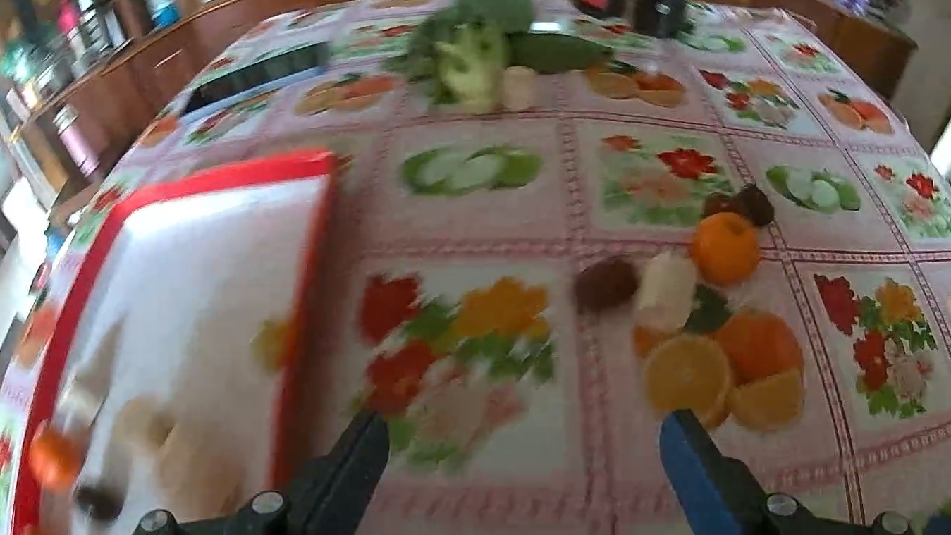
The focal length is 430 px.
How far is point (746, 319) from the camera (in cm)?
19.1
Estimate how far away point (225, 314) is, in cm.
18.8
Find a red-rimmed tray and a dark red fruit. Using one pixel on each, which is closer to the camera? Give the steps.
Red-rimmed tray: at (297, 299), depth ~ 15.9 cm
Dark red fruit: at (606, 287), depth ~ 18.1 cm
Comparison: 15.9 < 18.1
Closer: red-rimmed tray
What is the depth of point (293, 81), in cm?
33.5
